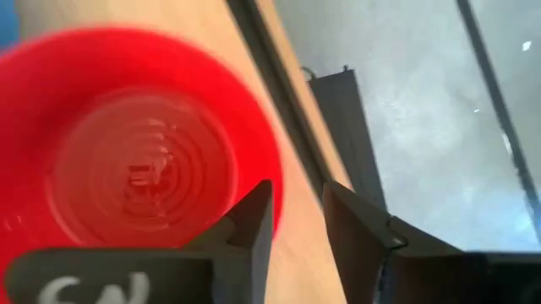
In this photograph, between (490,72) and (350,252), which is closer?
(350,252)

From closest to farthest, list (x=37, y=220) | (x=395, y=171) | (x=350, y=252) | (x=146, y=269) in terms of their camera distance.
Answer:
(x=146, y=269)
(x=350, y=252)
(x=37, y=220)
(x=395, y=171)

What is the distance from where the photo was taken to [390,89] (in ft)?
3.706

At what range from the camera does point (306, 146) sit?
204 millimetres

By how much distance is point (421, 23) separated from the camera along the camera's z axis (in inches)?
46.07

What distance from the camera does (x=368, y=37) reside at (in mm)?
1115

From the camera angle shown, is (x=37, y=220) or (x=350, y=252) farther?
(x=37, y=220)

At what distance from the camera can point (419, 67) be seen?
116.3 centimetres

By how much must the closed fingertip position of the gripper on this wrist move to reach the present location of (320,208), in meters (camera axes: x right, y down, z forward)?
(0.026, 0.023, 0.091)

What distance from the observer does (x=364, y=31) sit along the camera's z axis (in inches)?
43.80

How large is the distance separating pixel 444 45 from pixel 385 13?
0.311 meters

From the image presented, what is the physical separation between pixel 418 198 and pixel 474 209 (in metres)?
0.296

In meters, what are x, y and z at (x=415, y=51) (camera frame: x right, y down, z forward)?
(0.618, -0.433, 1.160)

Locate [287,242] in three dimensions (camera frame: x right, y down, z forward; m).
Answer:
(0.012, 0.064, 0.191)

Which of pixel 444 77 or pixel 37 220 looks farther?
pixel 444 77

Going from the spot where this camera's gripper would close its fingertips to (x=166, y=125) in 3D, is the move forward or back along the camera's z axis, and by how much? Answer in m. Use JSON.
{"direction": "forward", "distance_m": 0.058}

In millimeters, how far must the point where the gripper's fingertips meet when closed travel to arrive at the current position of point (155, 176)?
99

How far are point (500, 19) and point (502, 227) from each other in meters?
0.957

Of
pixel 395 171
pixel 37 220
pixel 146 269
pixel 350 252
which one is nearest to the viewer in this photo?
pixel 146 269

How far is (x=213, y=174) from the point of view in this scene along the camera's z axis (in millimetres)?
175

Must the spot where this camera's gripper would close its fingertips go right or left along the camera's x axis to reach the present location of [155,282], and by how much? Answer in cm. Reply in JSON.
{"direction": "left", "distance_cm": 2.5}

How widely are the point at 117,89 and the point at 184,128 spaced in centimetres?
4.3

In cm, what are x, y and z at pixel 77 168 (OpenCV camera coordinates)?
(-11.1, 0.9, 15.5)

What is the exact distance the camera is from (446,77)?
3.903 ft

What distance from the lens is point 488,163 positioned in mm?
1220

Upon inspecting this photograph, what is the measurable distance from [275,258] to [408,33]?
1.270 metres

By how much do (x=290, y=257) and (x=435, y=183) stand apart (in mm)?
1184
